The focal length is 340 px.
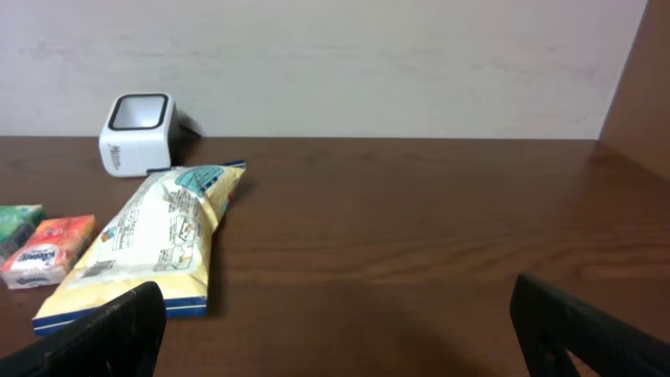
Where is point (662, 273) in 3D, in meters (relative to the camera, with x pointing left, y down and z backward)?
(-0.332, 0.088, -0.339)

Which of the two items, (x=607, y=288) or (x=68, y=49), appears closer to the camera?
(x=607, y=288)

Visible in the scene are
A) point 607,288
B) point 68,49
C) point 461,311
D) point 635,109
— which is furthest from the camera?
point 635,109

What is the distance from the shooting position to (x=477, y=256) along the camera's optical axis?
357mm

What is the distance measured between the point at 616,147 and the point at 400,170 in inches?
16.73

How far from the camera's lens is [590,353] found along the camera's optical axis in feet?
0.22

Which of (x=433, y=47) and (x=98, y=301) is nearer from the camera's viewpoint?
(x=98, y=301)

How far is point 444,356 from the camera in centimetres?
26.0

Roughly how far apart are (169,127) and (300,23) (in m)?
0.25

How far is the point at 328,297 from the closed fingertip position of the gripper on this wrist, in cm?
22.2

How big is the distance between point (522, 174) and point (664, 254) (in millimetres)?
191

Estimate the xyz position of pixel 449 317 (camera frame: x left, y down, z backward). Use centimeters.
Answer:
(-10.1, 11.2, -29.0)

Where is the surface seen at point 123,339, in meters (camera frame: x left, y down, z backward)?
(0.046, 0.034, -0.074)

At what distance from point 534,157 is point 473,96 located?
5.74 inches

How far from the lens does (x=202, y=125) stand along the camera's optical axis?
1.971ft

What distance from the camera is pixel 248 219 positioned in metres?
0.41

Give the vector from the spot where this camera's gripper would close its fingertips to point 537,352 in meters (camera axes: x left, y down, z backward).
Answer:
(-0.052, 0.007, 0.010)

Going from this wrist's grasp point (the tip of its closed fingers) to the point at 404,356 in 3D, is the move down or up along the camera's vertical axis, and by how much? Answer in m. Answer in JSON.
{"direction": "down", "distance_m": 0.095}

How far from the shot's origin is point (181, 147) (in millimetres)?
572

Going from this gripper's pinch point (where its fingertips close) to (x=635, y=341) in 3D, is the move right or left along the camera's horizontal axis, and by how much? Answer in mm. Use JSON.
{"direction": "right", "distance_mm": 54}

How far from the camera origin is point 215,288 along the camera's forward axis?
314 millimetres

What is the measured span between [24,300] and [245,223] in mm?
206

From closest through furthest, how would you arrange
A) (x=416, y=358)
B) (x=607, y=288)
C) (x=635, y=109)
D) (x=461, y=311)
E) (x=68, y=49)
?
1. (x=416, y=358)
2. (x=461, y=311)
3. (x=607, y=288)
4. (x=68, y=49)
5. (x=635, y=109)

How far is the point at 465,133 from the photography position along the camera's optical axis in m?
0.64

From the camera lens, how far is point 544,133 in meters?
0.64

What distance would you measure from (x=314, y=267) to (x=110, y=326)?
0.27 metres
